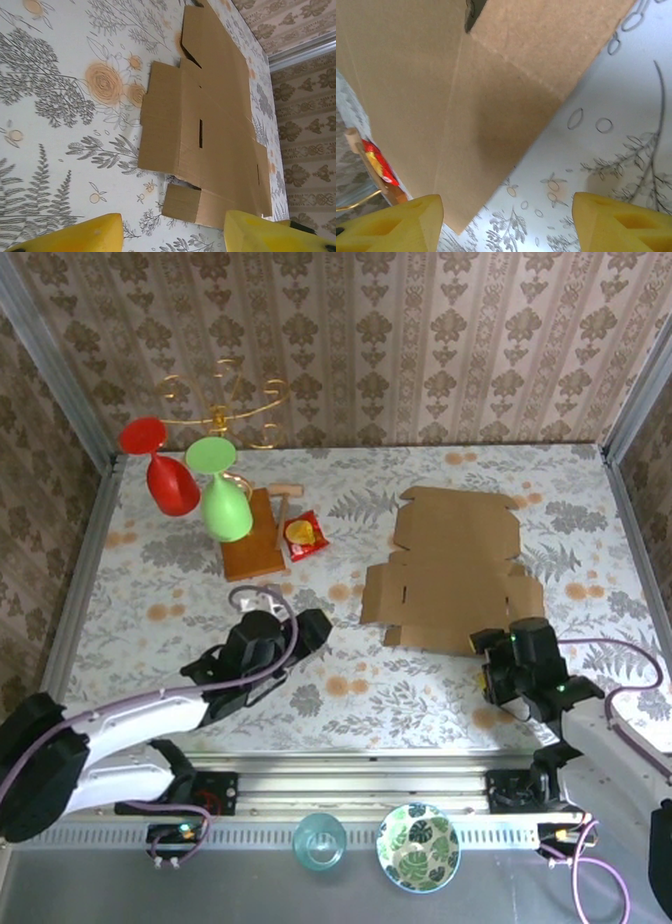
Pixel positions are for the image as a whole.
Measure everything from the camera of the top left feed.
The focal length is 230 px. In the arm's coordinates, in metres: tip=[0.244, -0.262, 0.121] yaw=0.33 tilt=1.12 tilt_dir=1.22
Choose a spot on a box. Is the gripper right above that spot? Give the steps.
Box: at (205, 116)
Going straight down, the gripper lands at: (53, 221)
Error right in the image ≈ 0.169 m
Error up in the image ≈ 0.129 m
Image right, in the arm's axes = (cos(yaw), sin(yaw)) = (cos(0.33), sin(0.33)) = (0.946, 0.324)
Image up, in the arm's axes = (-sin(yaw), cos(yaw)) = (-0.324, 0.946)
Move = error right · image right + error up · image up = 0.169 · (0.946, 0.324) + 0.129 · (-0.324, 0.946) = (0.118, 0.177) m
Target = tip + move = (0.244, -0.262) + (0.118, 0.177) = (0.362, -0.085) m
Length of the move = √(0.118² + 0.177²) = 0.213 m
Lined up (within 0.02 m)? 0.213 ≥ 0.02, so no
